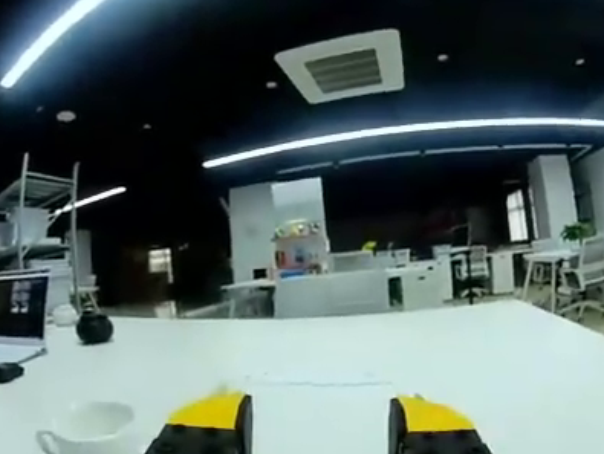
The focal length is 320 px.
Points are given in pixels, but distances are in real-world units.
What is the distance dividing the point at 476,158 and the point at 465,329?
517.8cm

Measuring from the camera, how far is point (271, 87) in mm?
2855

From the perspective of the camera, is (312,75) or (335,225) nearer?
(312,75)

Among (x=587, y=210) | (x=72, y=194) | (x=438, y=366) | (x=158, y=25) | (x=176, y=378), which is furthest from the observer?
(x=587, y=210)

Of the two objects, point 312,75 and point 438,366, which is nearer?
point 438,366

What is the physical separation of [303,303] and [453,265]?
421.1 cm

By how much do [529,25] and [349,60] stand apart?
1560mm

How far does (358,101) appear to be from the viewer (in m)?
3.200

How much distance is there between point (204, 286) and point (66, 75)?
12.424 feet

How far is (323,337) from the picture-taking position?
826 millimetres

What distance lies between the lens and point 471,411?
310 millimetres

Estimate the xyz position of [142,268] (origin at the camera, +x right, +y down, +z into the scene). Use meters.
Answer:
(-2.696, 0.661, 4.969)

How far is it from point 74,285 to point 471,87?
4.272 meters

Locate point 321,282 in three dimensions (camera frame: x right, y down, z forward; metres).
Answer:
(0.077, 0.215, 1.248)

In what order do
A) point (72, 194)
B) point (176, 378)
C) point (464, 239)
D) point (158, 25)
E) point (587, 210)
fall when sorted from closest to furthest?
1. point (176, 378)
2. point (158, 25)
3. point (72, 194)
4. point (464, 239)
5. point (587, 210)

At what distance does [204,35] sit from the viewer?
203.3 centimetres

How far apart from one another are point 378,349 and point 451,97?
10.664ft

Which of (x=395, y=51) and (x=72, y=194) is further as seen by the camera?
(x=72, y=194)

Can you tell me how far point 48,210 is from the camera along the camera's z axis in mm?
2595

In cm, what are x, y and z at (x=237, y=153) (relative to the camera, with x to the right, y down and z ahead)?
(-88.9, -101.8, 433.6)

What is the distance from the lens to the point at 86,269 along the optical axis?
15.684 feet

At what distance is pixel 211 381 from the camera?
0.537 meters

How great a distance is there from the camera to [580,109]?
2.832 m
